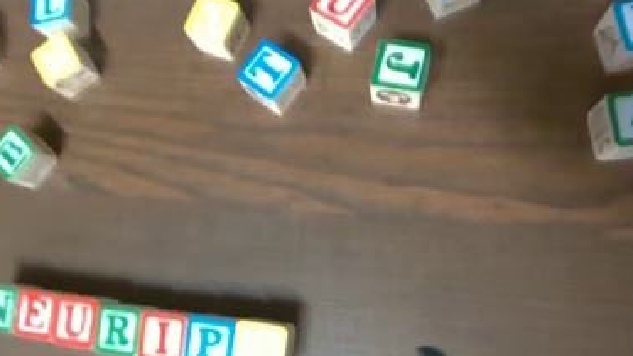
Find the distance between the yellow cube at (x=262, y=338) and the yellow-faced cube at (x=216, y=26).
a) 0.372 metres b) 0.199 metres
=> b)
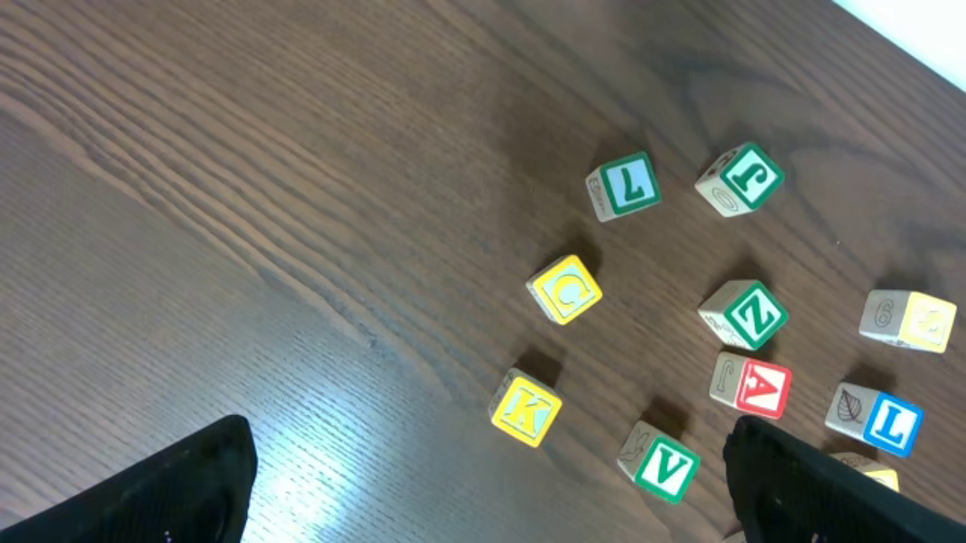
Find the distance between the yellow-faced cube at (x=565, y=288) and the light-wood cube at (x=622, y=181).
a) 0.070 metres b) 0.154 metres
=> a)
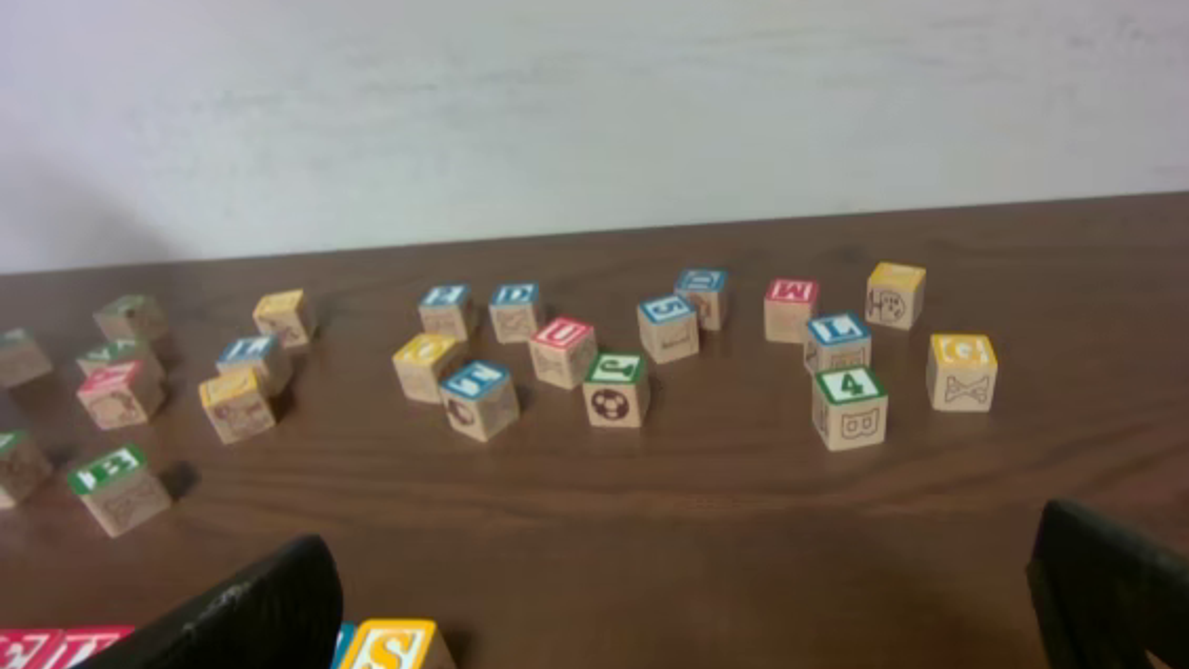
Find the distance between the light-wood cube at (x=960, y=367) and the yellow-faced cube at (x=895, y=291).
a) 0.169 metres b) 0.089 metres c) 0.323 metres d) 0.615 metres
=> b)
